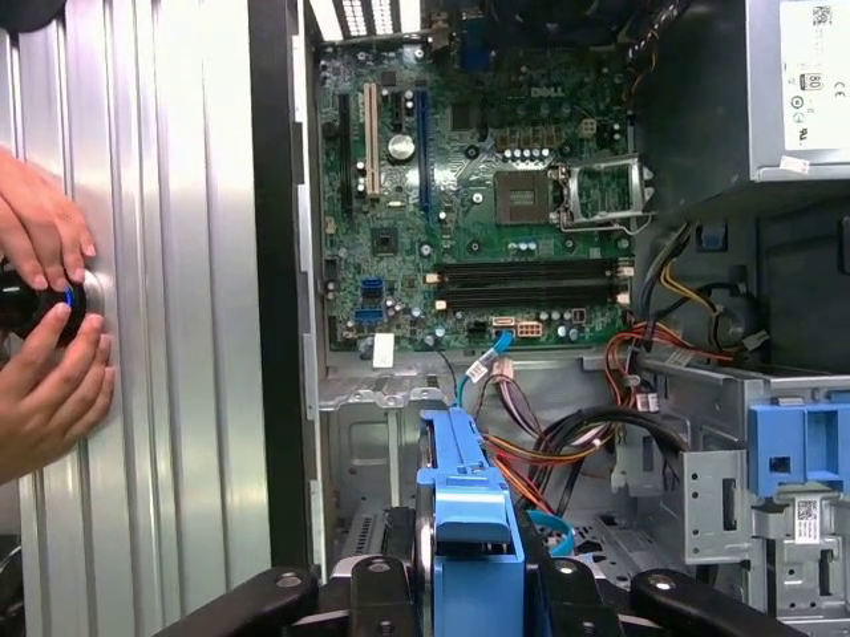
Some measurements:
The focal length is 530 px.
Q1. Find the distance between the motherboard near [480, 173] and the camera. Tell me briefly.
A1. The distance from the camera to the motherboard near [480, 173] is 41.5 cm.

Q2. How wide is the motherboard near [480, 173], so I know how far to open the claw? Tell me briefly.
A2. The motherboard near [480, 173] is roughly 24.5 cm across.

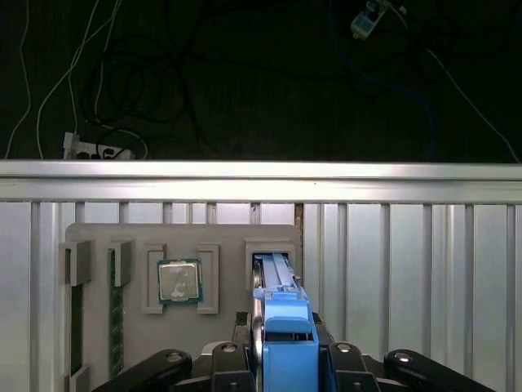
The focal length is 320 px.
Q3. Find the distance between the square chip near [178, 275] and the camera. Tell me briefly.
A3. The distance from the camera to the square chip near [178, 275] is 27.2 cm.

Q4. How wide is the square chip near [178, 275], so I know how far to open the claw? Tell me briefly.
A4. The square chip near [178, 275] is roughly 3.5 cm across.

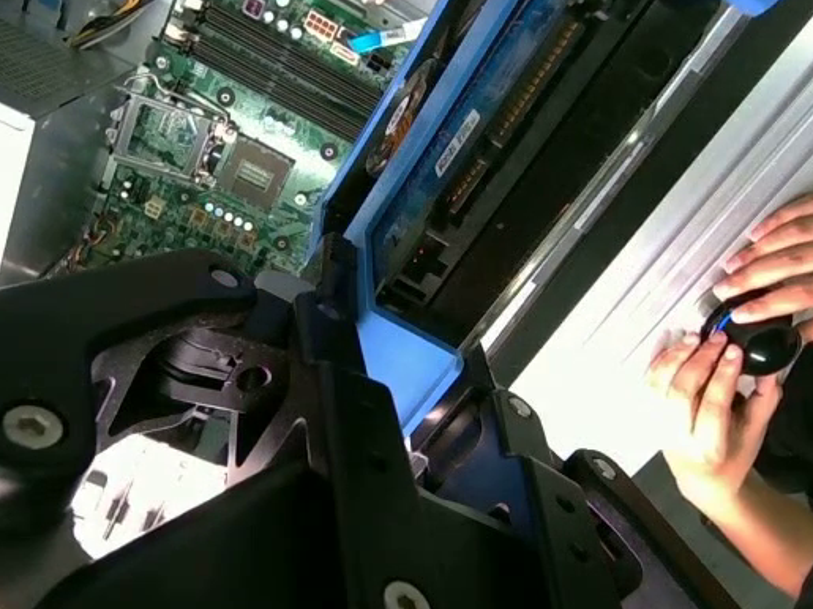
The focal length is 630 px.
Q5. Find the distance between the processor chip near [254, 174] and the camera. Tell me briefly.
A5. The distance from the camera to the processor chip near [254, 174] is 42.4 cm.

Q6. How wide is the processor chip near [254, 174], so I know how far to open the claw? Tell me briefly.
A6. The processor chip near [254, 174] is roughly 4.0 cm across.

